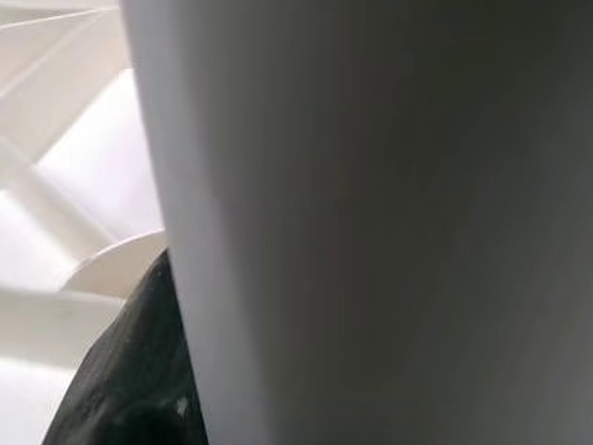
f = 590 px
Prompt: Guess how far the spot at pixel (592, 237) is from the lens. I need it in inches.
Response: about 2.1 inches

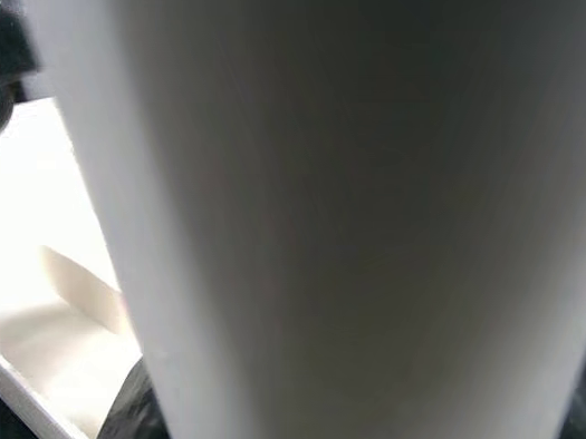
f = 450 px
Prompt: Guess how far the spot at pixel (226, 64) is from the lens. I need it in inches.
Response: about 1.8 inches

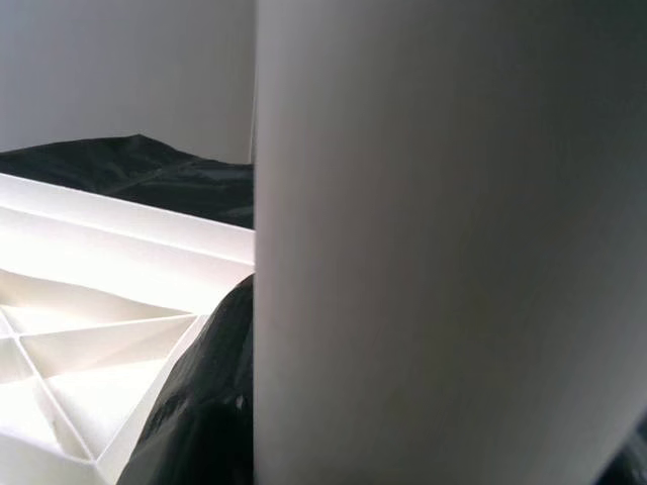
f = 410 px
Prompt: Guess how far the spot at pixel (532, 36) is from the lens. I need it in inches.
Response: about 2.0 inches

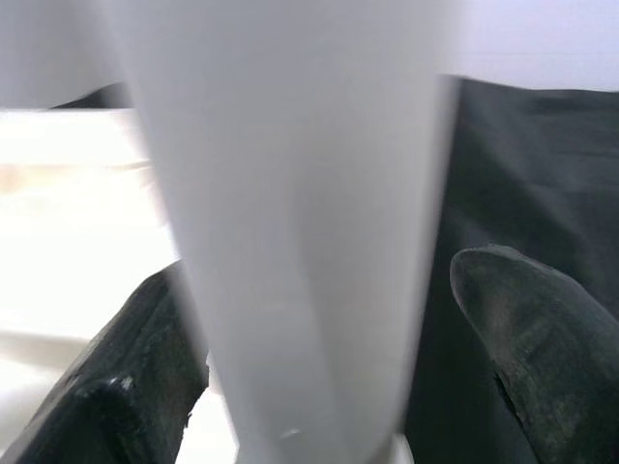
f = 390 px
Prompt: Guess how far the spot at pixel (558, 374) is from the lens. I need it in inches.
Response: about 2.5 inches

